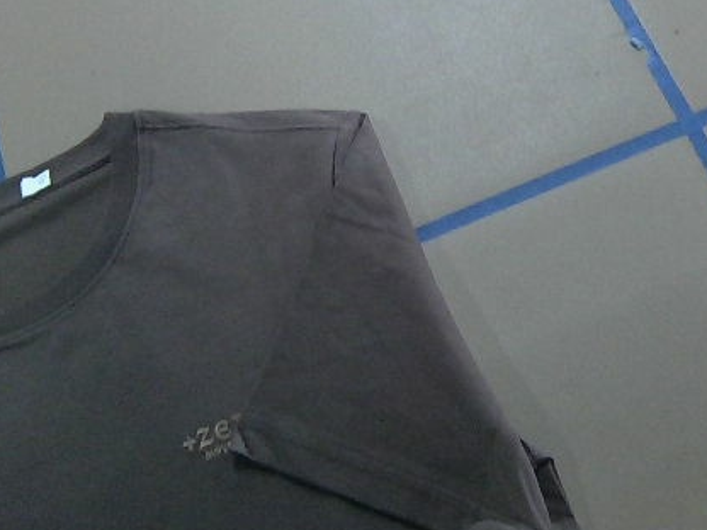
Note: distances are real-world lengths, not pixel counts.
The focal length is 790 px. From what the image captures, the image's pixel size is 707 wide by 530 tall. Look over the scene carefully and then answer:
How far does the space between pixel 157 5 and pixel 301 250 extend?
0.205 metres

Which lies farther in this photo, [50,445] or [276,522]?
[50,445]

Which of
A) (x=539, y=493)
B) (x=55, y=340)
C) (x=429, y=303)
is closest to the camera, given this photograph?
(x=539, y=493)

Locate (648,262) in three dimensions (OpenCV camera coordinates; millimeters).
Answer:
(160, -1, 415)

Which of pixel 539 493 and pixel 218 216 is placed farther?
pixel 218 216

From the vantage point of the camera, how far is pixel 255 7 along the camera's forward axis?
1.677 feet

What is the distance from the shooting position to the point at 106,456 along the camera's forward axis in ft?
1.449

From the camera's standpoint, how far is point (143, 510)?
0.429 meters

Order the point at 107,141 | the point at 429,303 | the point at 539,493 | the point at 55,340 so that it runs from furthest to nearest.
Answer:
the point at 107,141 > the point at 55,340 > the point at 429,303 > the point at 539,493

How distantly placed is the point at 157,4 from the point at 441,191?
0.772ft

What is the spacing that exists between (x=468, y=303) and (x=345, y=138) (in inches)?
4.95

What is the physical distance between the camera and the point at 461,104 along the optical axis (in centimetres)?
46.3

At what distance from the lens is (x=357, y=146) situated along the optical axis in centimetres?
46.7

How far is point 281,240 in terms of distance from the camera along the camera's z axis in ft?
1.506

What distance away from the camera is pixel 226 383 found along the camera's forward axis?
0.440m

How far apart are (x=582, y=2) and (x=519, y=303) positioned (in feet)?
0.641

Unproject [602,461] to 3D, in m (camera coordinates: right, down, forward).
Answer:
(0.125, 0.099, 0.392)

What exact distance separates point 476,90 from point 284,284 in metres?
0.162

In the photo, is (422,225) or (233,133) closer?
(422,225)

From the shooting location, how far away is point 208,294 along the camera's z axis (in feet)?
1.501

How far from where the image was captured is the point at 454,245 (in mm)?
439

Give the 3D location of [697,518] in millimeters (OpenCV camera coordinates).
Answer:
(167, 124, 376)

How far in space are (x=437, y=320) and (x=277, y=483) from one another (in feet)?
0.387
